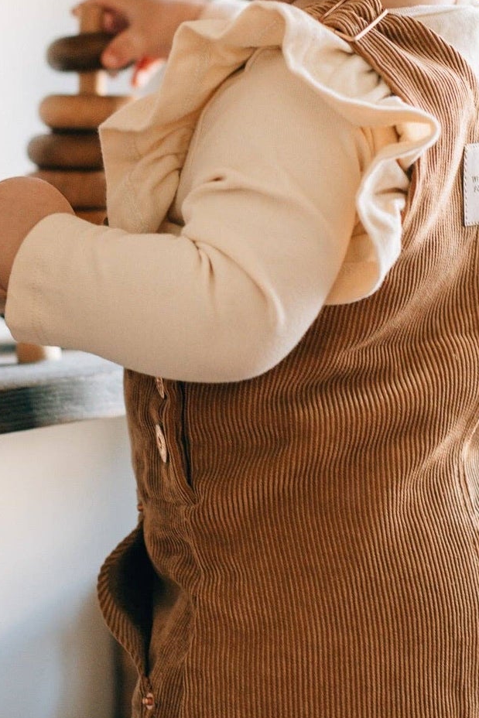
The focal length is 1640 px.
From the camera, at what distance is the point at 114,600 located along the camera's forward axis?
998 mm

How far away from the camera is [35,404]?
1.12 metres

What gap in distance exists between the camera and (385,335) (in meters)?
0.91

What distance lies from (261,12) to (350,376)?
209 mm

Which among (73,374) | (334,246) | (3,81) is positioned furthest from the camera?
(3,81)

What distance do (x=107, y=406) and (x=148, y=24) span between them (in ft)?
0.99

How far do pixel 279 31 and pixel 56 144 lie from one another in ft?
1.41

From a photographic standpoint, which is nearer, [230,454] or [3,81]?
[230,454]

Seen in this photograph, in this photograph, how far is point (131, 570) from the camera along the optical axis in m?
1.02

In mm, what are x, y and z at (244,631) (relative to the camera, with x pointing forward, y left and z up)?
(928, -3, -152)

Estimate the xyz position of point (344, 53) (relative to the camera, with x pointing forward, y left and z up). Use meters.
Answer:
(0.84, -0.05, 0.16)

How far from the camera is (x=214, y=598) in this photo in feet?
3.07

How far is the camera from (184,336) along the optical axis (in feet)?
2.69

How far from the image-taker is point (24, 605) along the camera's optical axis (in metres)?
1.52

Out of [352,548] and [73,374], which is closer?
[352,548]

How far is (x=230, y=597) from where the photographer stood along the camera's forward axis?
0.93 m

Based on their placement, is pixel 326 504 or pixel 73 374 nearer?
pixel 326 504

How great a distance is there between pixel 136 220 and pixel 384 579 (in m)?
0.24

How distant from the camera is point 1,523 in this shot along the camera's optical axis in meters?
1.49

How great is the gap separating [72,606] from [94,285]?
0.77 meters

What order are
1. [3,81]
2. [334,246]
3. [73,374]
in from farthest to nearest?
[3,81]
[73,374]
[334,246]

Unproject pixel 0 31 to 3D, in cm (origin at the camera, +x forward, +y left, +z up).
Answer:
(141, 21, 29)

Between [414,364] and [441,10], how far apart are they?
198 mm
